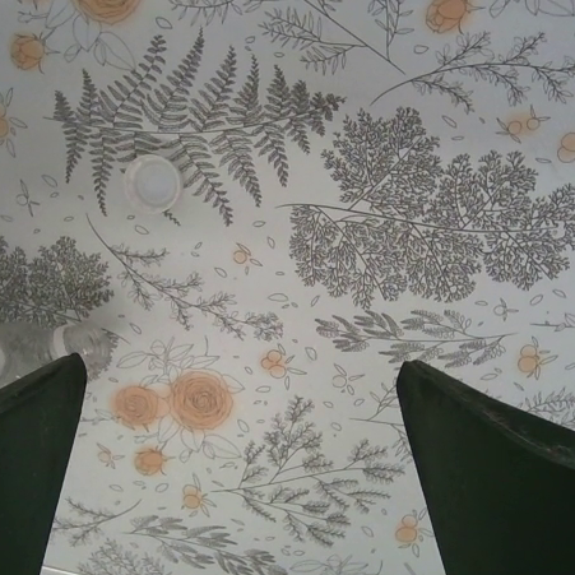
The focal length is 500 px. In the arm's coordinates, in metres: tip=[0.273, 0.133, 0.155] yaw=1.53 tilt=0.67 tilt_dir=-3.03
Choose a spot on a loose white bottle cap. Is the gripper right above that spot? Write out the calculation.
Loose white bottle cap: at (152, 182)
Spot straight below the gripper: (273, 286)
Gap right in the image ≈ -0.067 m
Gap up in the image ≈ 0.057 m
Image right, in the arm's axes = (cos(yaw), sin(yaw)) = (cos(1.53), sin(1.53)) = (0.041, 0.999)
Image up, in the arm's axes = (-sin(yaw), cos(yaw)) = (-0.999, 0.041)
Move = gap right × image right + gap up × image up = -0.067 × (0.041, 0.999) + 0.057 × (-0.999, 0.041) = (-0.060, -0.065) m
Goal = tip + move = (0.273, 0.133) + (-0.060, -0.065) = (0.213, 0.068) m
Distance to move = √((-0.060)² + (-0.065)²) = 0.088 m
Lined up (within 0.02 m)? 0.088 ≥ 0.02, so no
